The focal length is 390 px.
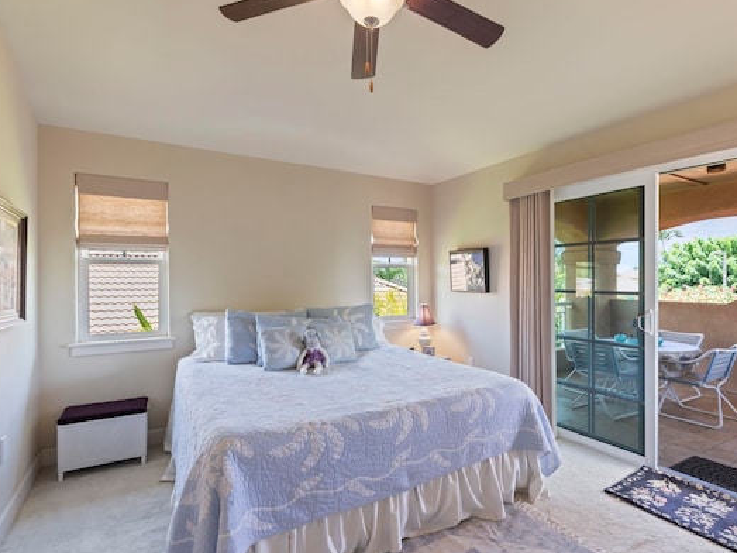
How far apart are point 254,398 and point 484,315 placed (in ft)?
8.57

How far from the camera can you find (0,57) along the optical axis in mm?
2270

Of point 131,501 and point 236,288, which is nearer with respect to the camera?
point 131,501

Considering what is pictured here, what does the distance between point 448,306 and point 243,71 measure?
306cm

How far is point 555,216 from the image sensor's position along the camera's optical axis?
3335 mm

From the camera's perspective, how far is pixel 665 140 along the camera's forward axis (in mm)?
2470

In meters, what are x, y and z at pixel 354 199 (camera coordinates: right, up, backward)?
(-0.14, 0.83, -4.32)

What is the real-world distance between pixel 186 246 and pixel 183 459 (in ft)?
6.60

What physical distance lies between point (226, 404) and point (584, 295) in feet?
9.14

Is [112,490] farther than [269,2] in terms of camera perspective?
Yes

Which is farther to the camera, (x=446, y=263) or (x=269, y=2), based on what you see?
(x=446, y=263)

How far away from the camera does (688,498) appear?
2271 mm

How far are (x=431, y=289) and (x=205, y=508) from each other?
11.8 ft

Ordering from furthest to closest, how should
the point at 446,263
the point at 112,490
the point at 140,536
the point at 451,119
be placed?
1. the point at 446,263
2. the point at 451,119
3. the point at 112,490
4. the point at 140,536

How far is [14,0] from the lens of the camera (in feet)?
7.09

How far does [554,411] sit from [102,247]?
3993 mm

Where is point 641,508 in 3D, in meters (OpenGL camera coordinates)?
(1.63, -1.38, -2.20)

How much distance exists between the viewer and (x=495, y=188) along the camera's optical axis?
12.7ft

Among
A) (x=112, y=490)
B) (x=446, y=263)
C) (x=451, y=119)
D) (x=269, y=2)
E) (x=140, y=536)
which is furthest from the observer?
(x=446, y=263)

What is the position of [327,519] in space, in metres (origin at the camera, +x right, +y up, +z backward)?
(-0.18, -1.11, -1.79)

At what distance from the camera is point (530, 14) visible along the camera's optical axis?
6.68ft

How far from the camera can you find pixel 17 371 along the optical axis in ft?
8.34

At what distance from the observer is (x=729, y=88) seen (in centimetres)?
226
